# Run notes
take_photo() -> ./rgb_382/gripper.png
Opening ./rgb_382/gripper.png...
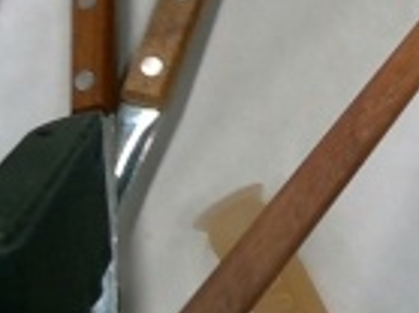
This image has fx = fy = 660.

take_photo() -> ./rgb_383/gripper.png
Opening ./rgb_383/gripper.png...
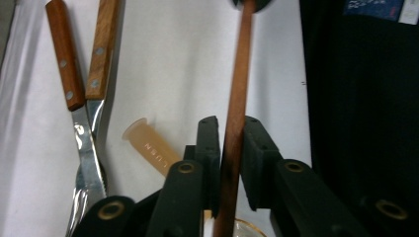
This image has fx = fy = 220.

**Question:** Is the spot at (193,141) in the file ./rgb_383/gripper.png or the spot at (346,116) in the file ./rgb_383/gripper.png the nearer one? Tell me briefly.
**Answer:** The spot at (193,141) in the file ./rgb_383/gripper.png sits closer.

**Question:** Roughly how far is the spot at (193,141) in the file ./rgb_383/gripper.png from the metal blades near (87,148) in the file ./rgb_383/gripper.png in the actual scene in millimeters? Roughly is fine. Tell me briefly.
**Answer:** It comes to 74 millimetres.

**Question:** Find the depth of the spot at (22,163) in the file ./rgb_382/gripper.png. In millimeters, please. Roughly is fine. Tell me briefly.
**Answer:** It's roughly 84 millimetres from the lens.

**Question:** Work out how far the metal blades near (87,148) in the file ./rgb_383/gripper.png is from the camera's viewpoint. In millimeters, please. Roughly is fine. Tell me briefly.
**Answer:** 148 millimetres, roughly.

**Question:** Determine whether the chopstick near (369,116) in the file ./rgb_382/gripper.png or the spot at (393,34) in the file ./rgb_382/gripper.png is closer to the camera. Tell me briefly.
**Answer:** Going with the chopstick near (369,116) in the file ./rgb_382/gripper.png.

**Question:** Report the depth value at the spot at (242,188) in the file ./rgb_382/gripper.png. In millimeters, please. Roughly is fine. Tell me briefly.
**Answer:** Roughly 169 millimetres from the viewpoint.

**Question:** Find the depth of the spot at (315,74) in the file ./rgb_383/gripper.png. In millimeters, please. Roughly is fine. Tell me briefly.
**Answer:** It's about 188 millimetres away.

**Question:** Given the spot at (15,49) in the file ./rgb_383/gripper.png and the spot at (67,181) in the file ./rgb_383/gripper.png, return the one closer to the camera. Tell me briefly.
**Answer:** The spot at (67,181) in the file ./rgb_383/gripper.png sits closer.

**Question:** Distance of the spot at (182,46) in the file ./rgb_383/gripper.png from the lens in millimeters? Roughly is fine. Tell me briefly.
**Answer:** About 172 millimetres from the camera.

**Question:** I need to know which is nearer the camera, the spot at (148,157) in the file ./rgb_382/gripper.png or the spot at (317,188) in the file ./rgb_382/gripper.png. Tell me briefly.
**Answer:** Going with the spot at (317,188) in the file ./rgb_382/gripper.png.

